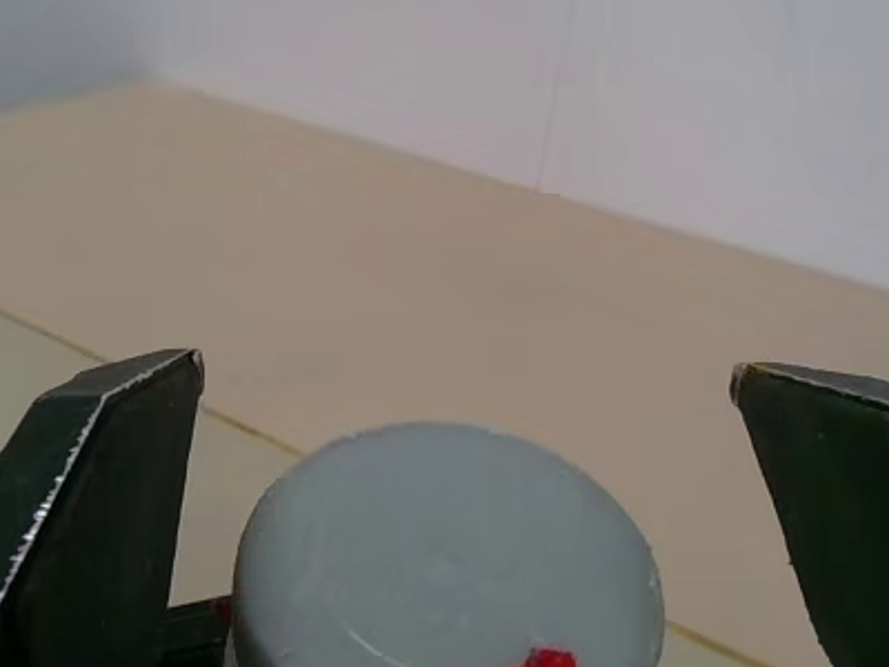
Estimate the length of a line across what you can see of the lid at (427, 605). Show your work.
Real size ≈ 3.9 cm
Edge pixels: (237, 560), (659, 660)
Size in the image = sqrt((659 - 237)^2 + (660 - 560)^2) = 434 px
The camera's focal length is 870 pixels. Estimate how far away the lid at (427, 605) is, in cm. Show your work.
Distance = focal length * real size / size in the image = 870 * 3.9 / 434 = 7.8 cm
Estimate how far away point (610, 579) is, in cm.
7.8
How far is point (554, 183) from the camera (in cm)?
67.8
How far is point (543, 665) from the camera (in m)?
0.07
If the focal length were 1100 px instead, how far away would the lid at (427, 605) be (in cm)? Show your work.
Distance = focal length * real size / size in the image = 1100 * 3.9 / 434 = 9.9 cm
